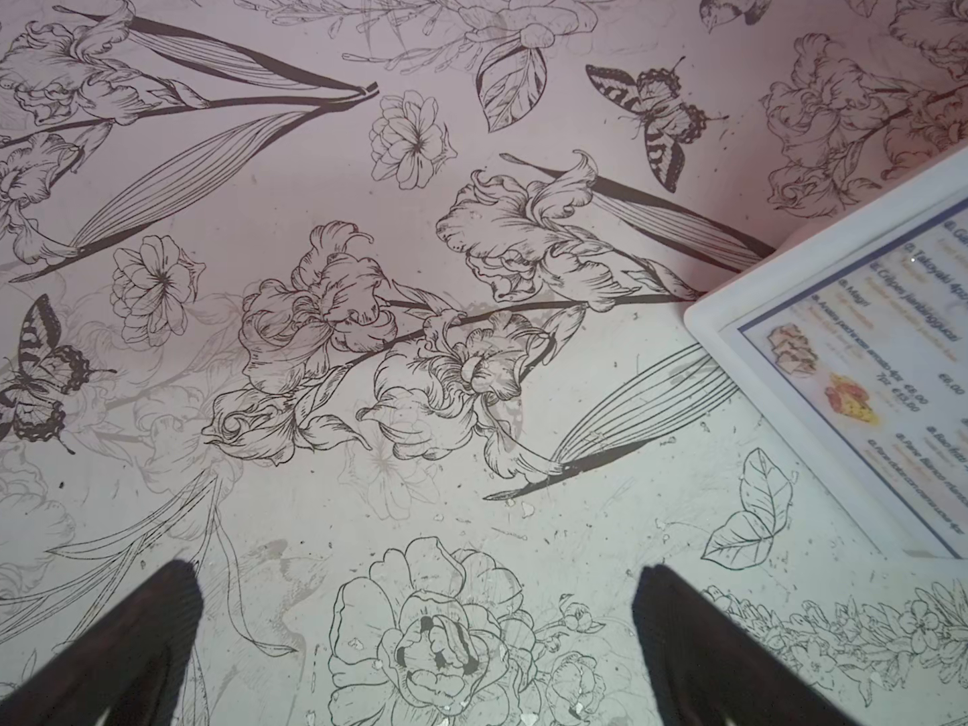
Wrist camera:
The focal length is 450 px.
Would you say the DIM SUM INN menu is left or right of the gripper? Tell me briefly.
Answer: That's right.
